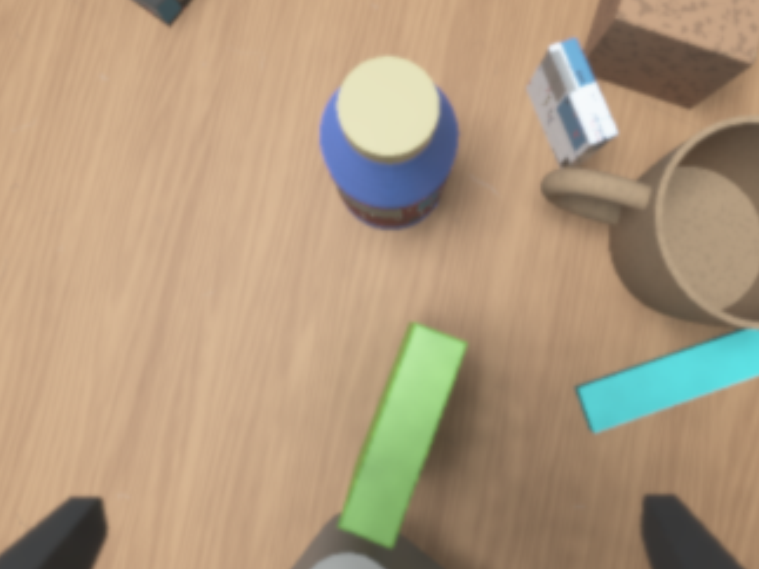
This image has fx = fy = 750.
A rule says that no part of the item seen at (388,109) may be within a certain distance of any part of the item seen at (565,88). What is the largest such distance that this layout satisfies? ~5 centimetres
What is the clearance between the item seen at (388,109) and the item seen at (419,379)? ~4 centimetres
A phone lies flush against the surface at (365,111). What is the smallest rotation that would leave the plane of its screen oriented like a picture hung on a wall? ~90 deg
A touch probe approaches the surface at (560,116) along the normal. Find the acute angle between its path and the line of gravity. ~90 deg
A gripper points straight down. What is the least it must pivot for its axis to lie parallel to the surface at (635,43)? ~0 deg
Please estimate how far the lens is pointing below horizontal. ~87 deg
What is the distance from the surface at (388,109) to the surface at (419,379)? ~8 centimetres
